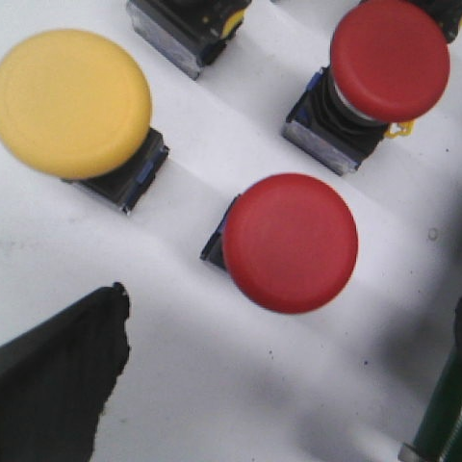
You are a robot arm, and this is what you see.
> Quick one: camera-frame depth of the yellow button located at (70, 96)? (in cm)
approximately 12 centimetres
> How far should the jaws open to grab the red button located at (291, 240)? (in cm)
approximately 4 centimetres
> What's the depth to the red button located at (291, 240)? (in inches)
approximately 5 inches
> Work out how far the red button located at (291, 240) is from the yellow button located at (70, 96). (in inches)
approximately 3 inches
